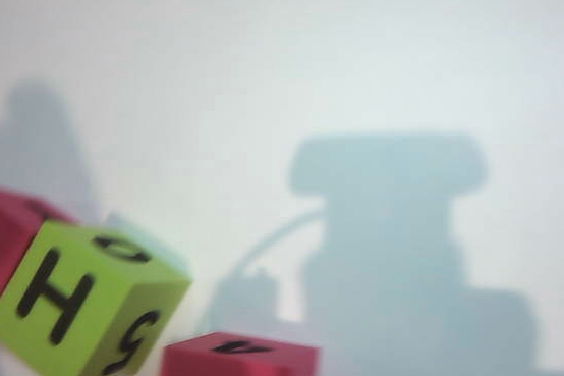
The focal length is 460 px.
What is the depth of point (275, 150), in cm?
22.3
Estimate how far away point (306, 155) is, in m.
0.219
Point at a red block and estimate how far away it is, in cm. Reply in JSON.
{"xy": [7, 219], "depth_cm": 19.5}
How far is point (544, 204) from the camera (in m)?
0.192
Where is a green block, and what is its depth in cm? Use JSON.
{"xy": [89, 301], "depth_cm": 18.3}
